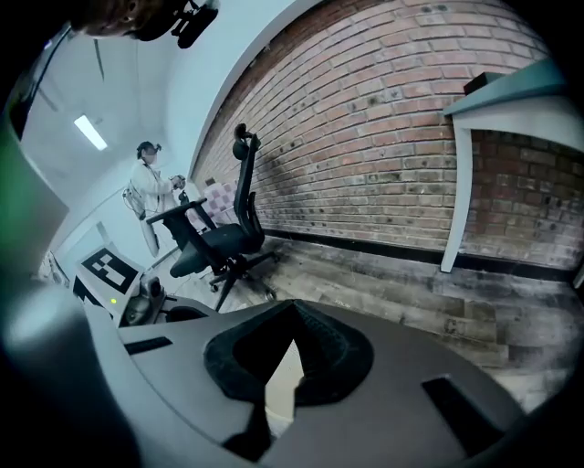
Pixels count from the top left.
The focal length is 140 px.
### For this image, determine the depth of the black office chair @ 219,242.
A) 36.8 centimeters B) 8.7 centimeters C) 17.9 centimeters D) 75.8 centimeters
D

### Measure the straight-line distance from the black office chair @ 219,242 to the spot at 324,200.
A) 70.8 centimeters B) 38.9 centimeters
A

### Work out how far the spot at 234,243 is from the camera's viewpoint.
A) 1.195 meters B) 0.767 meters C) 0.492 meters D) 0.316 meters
B

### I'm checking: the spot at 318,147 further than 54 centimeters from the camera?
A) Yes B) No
A

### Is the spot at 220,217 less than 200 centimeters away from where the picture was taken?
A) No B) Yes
B

